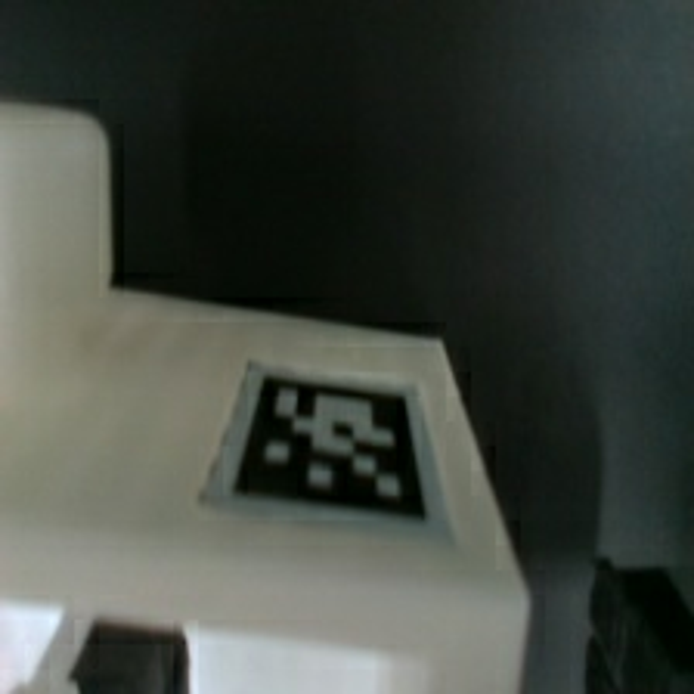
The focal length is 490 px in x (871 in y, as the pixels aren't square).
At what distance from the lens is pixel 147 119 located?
0.078 metres

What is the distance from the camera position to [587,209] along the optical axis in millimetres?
80

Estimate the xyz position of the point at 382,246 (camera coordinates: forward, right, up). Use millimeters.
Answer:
(81, 5, 9)

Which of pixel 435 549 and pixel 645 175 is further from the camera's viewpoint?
pixel 645 175

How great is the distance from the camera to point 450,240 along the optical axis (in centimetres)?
8.1

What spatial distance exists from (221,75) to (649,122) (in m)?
0.068

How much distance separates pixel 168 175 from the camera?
0.260ft

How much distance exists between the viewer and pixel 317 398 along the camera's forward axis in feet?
0.214

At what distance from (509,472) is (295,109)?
0.051 metres

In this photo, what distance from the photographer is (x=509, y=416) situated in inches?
3.38

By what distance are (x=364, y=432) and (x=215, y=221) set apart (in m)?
0.036

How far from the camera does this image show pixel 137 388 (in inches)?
2.34

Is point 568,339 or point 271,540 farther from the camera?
point 568,339

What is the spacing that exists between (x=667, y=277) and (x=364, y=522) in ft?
0.208

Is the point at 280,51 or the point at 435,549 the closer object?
the point at 435,549

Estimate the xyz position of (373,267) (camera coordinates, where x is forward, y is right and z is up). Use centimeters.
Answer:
(8.2, 0.4, 0.7)

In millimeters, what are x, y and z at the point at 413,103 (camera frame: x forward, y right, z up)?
(77, 10, 21)

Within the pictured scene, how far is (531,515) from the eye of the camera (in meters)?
0.089

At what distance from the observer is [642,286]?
0.270 feet

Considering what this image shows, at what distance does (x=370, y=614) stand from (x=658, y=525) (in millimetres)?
71
